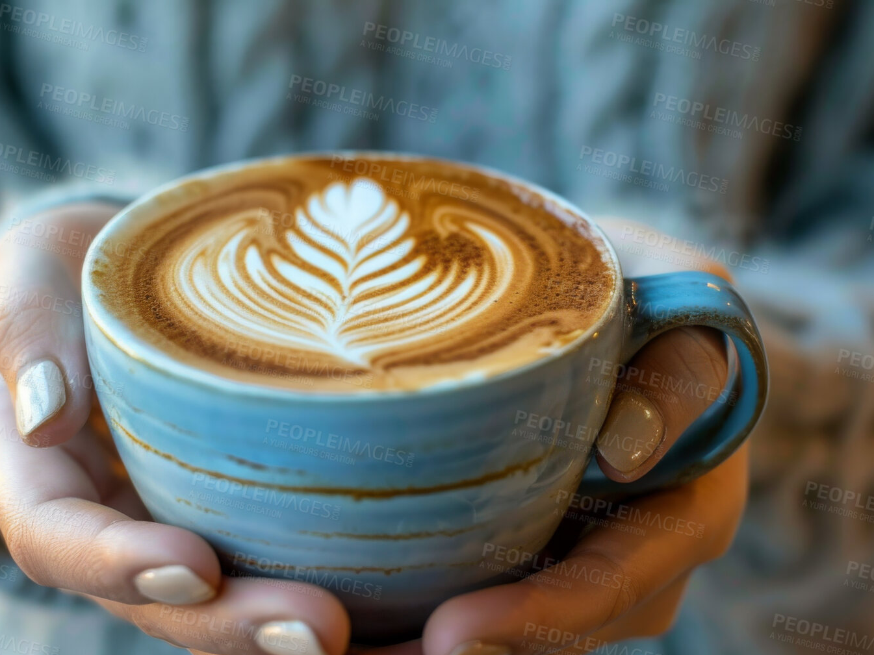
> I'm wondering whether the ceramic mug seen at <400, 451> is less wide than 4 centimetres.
No
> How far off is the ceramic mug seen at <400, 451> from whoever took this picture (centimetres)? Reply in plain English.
Measured from the camera, the ceramic mug seen at <400, 451> is 17.2 centimetres away.
